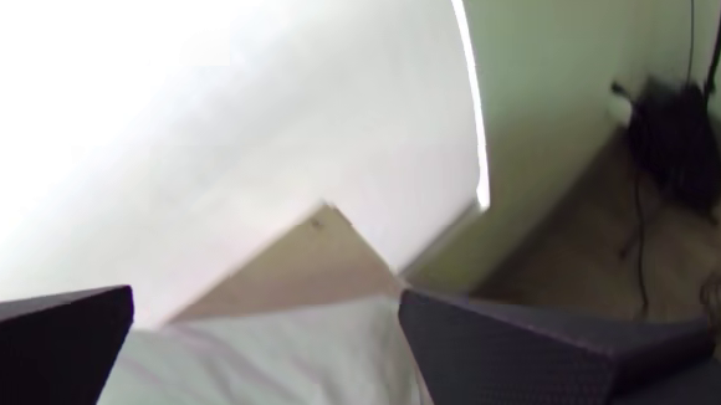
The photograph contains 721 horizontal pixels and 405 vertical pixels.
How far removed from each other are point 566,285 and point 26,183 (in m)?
1.270

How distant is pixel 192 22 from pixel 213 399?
0.955 ft

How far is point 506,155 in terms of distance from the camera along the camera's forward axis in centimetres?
72.8

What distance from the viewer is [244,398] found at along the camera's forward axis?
28.4 centimetres

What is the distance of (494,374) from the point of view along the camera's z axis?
7.1 cm

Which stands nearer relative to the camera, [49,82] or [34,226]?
[49,82]

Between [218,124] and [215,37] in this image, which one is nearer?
[215,37]

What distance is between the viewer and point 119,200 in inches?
12.96

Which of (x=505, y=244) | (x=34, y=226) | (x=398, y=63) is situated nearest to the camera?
(x=34, y=226)

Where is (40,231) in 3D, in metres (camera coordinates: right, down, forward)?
(-0.272, 0.028, 0.292)

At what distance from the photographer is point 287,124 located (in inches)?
15.69

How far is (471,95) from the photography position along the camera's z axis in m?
0.560

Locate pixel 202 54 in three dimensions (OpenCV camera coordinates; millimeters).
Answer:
(-122, -119, 308)

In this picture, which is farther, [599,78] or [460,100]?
[599,78]

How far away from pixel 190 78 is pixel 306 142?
5.61 inches

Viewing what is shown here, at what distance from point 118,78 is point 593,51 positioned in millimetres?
852

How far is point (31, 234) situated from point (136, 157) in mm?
121

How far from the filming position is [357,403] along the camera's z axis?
0.854ft

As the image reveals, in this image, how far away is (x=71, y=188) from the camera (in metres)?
0.293

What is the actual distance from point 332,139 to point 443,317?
0.367 m

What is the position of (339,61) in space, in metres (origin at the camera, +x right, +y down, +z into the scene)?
(-0.016, -0.135, 0.396)

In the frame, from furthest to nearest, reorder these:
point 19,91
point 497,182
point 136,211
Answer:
point 497,182 > point 136,211 > point 19,91

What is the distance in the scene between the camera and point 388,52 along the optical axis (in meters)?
0.426
